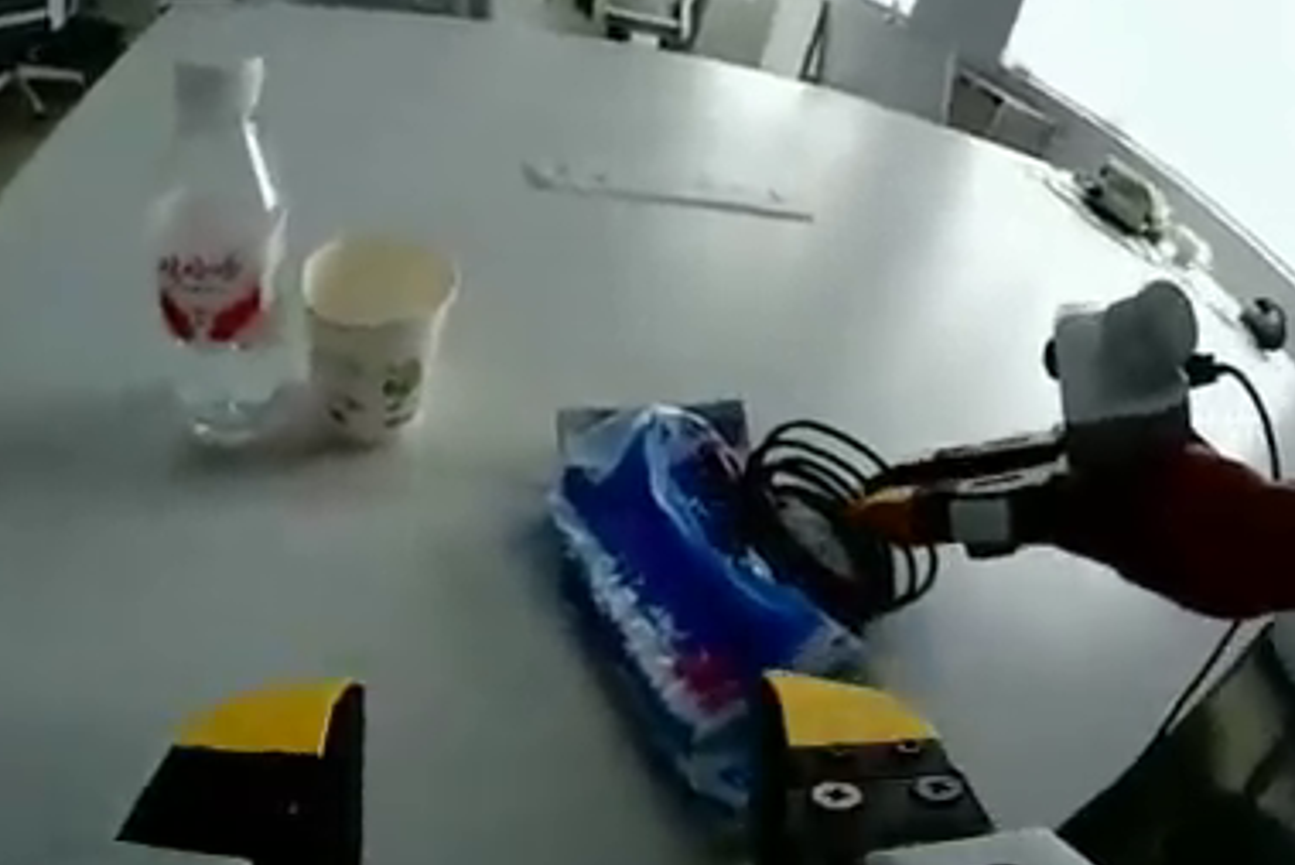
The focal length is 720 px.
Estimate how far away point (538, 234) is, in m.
0.528
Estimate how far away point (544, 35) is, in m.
1.028
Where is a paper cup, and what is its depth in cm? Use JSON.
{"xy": [374, 292], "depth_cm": 32.9}
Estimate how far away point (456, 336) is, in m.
0.413
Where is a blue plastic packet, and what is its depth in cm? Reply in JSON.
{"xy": [691, 617], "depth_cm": 26.6}
